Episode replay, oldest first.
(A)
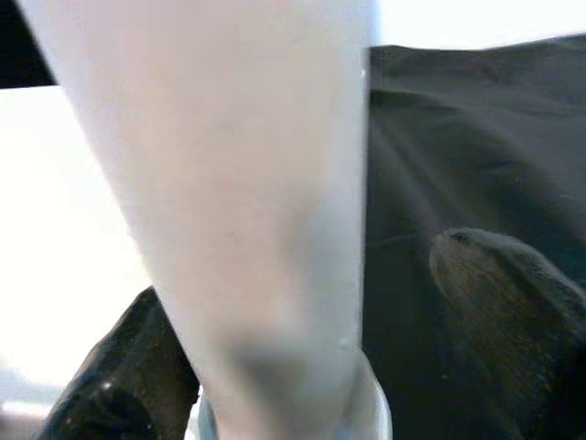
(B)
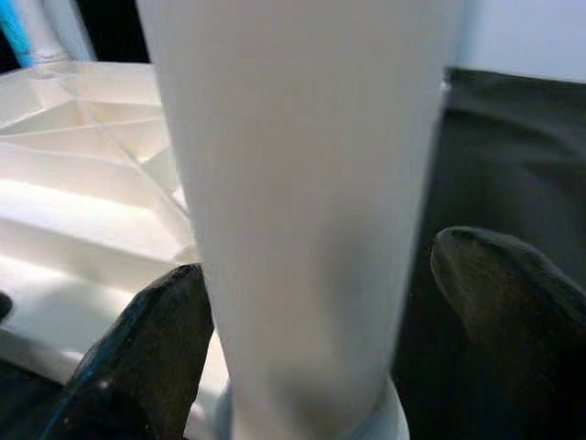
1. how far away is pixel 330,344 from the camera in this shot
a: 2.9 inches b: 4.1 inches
a
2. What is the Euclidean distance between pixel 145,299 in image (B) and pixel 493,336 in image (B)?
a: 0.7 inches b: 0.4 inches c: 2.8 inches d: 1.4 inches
c
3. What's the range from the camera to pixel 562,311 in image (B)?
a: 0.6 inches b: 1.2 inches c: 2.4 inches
c
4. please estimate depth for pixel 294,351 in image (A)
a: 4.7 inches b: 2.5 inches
b
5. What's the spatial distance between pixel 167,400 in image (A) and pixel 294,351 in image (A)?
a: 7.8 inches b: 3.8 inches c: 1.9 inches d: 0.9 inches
d
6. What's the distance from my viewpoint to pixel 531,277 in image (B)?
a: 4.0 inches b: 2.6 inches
b
